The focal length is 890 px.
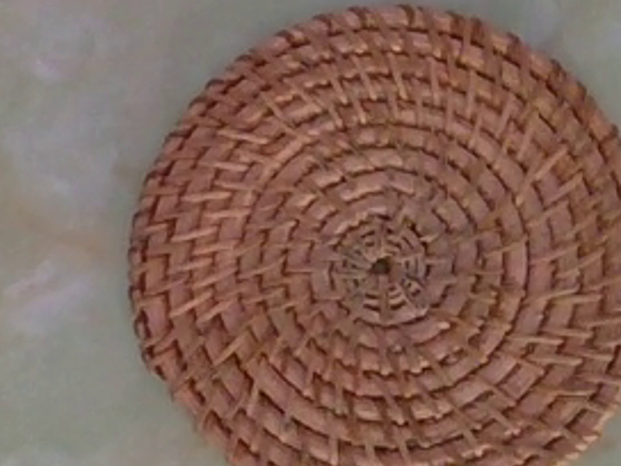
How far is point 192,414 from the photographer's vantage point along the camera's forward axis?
7.27 inches

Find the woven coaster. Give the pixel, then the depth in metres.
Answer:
(393, 263), 0.189 metres

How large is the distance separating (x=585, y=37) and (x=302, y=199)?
0.229 ft

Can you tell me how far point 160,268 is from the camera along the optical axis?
18.7cm

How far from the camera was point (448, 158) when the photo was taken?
191 mm

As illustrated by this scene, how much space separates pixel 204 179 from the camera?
0.19 metres

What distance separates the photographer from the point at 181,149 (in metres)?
0.19

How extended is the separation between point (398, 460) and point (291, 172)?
2.49 inches

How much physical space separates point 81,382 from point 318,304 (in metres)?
0.05

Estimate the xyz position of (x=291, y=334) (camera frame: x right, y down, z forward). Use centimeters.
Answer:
(-0.4, 2.1, 18.6)

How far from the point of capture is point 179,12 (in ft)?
0.65

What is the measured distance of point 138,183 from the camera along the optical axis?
7.63 inches

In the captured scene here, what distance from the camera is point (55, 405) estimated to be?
188 millimetres

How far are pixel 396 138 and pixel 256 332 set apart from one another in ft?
0.16

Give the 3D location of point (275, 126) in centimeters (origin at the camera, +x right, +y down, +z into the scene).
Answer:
(-0.8, -2.2, 19.0)
